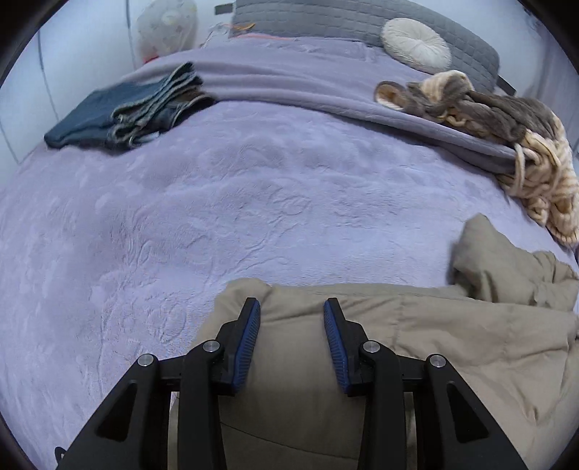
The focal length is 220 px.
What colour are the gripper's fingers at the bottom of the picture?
black
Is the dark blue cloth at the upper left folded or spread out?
folded
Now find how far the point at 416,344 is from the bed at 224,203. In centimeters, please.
17.1 cm
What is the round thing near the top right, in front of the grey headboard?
a round cushion
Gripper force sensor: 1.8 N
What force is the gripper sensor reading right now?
1.8 N
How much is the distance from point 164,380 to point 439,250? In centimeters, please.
22.2 cm
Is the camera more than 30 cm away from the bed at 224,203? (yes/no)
No
